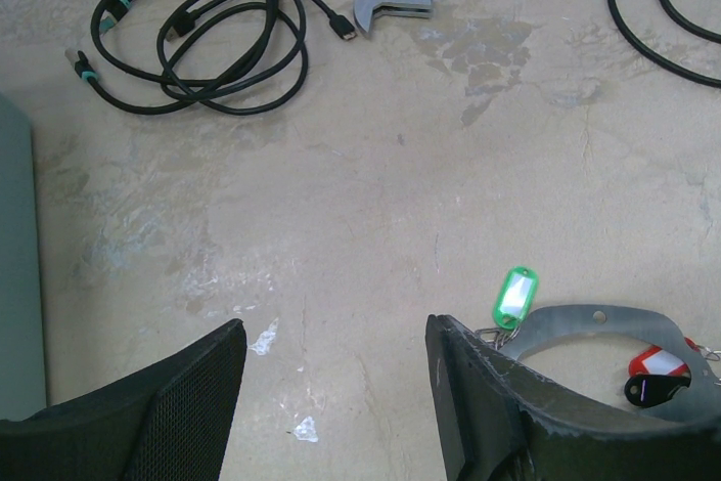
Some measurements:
Q1. Does the green tag lie closer than 13 centimeters to the tips of the claw?
A) No
B) Yes
A1. A) No

